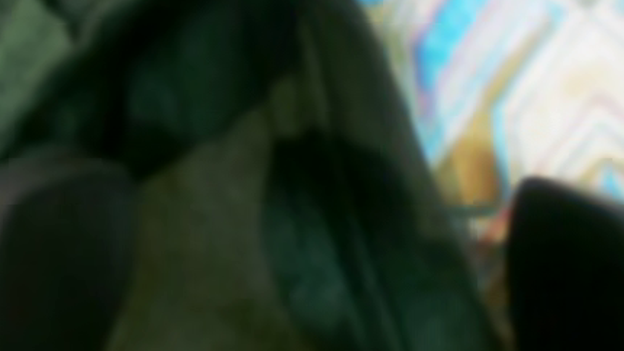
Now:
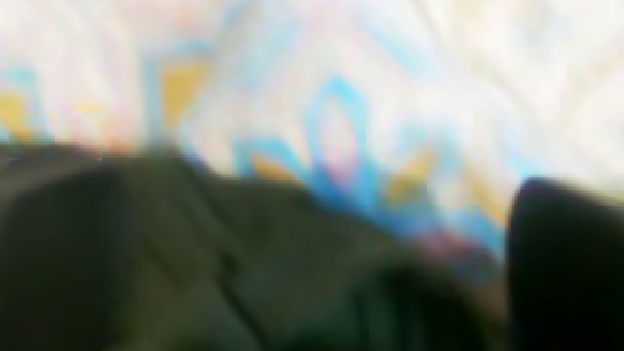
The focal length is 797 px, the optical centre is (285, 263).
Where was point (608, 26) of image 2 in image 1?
out of view
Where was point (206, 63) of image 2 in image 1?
out of view
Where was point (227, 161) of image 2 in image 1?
out of view
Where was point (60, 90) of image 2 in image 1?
out of view
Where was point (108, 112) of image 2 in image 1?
out of view
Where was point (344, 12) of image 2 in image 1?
out of view
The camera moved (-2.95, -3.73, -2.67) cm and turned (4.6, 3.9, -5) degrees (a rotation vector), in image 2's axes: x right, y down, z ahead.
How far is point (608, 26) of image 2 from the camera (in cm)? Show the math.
Match in image 1: out of view, so can't triangulate
Depth by eye ~ 14.7 cm
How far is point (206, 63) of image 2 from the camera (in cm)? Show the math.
Match in image 1: out of view, so can't triangulate
Depth by eye ~ 17.4 cm
